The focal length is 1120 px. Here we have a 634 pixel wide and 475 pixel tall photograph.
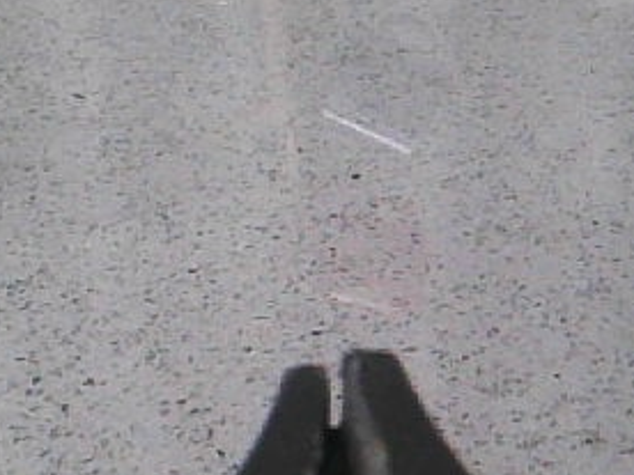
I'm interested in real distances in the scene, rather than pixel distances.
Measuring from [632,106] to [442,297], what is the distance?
134 millimetres

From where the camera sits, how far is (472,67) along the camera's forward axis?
1.465ft

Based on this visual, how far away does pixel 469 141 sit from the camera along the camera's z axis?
403mm

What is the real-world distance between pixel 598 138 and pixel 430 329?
12.0cm

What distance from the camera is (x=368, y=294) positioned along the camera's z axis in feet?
1.105

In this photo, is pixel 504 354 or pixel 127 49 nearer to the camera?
pixel 504 354

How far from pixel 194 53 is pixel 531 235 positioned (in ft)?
0.583

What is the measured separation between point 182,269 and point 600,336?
127 millimetres

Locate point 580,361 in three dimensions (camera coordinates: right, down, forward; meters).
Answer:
(0.072, 0.034, 0.311)

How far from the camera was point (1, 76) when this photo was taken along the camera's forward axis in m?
0.454

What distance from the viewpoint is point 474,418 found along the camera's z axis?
296 millimetres

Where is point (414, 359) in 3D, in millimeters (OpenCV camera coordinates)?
(27, 33, 315)

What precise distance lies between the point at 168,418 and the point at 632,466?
118 millimetres

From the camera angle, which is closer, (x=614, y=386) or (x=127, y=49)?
(x=614, y=386)

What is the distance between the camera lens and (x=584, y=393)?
30.1cm

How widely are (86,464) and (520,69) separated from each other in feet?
0.790

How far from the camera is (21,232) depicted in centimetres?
36.9

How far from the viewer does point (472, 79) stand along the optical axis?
0.438m

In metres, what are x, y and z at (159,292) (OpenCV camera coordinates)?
(-0.047, 0.016, 0.342)

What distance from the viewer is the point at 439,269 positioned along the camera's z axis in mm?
345
